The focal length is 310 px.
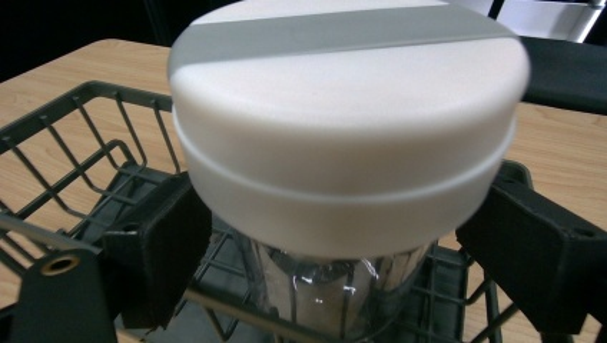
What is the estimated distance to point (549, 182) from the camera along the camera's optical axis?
26.2 cm

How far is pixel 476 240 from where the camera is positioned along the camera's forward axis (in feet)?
0.278

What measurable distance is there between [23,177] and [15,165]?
0.025 metres

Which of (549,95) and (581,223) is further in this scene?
(549,95)

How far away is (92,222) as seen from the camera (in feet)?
0.621

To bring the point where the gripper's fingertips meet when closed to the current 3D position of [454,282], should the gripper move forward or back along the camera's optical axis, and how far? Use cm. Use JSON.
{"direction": "forward", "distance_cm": 5.2}

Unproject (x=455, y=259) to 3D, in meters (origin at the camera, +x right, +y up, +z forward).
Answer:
(0.084, -0.048, 0.170)

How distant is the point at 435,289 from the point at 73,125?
1.218 feet

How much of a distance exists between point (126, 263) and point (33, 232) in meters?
0.073

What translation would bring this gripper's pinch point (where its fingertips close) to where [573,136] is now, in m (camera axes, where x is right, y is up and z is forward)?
(0.261, 0.041, 0.196)

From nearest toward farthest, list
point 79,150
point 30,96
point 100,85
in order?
point 100,85 → point 79,150 → point 30,96

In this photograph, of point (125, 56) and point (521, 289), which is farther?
point (125, 56)

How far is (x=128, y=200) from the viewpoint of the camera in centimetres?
19.8

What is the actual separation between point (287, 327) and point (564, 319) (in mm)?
66

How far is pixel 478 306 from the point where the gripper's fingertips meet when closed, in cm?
14.3

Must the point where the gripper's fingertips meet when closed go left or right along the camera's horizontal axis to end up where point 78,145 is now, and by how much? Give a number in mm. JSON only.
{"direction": "left", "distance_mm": 230}

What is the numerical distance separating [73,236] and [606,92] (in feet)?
3.298

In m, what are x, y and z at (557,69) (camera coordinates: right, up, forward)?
(0.662, 0.265, 0.803)

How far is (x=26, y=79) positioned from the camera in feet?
1.340

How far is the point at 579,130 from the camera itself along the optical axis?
0.315 metres

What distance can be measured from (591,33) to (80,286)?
6.581ft

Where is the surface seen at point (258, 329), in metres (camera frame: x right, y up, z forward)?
(-0.023, -0.081, 0.159)

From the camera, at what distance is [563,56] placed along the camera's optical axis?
0.864m

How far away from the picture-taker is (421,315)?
0.153 meters

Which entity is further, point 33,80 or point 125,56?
point 125,56

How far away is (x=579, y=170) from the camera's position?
0.272 metres

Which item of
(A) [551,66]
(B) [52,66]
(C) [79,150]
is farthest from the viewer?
(A) [551,66]
